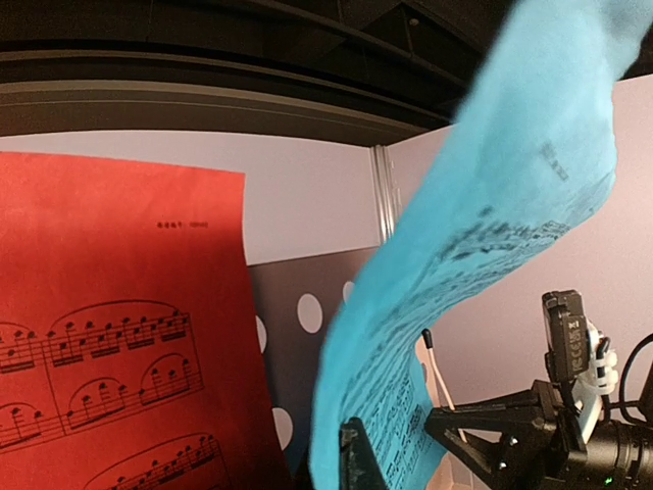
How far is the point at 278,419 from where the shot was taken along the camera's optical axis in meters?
0.131

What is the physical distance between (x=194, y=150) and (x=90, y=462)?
0.582 m

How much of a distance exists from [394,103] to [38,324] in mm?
3628

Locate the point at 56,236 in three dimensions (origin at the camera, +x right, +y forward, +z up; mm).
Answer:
(-72, 68, 5)

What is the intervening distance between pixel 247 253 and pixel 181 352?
54.3 cm

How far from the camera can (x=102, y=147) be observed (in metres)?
0.452

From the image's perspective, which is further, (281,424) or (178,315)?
(281,424)

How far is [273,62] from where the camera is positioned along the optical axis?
7.903 feet

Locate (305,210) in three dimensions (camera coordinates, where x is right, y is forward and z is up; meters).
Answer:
(-0.062, 0.710, 0.094)

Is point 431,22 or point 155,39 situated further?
point 431,22

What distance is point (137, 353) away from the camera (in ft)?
0.279

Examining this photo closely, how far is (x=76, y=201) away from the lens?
0.073m

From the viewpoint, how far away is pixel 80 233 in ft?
0.244

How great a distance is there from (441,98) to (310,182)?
138.92 inches

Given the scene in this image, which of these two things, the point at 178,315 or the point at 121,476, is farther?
the point at 178,315

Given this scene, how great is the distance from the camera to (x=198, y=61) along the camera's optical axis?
2.051m

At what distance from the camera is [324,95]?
2.925m

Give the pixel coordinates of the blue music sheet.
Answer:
(480, 234)
